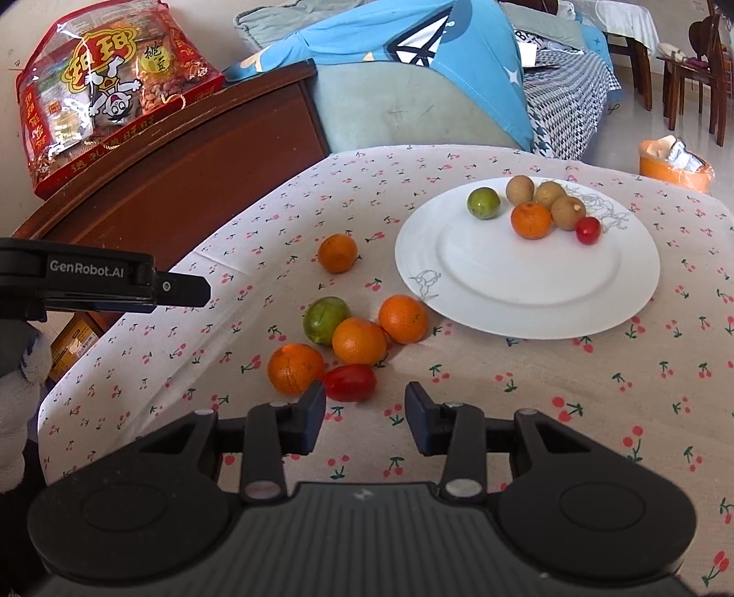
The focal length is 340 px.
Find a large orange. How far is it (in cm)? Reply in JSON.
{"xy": [294, 365], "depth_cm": 18.9}
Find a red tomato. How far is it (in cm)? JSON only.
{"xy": [350, 382], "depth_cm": 17.7}
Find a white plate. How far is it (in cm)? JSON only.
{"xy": [493, 280], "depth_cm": 21.6}
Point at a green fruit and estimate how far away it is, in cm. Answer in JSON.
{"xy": [482, 202], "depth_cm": 25.5}
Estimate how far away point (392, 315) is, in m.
0.194
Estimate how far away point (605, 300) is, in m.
0.168
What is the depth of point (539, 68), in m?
0.646
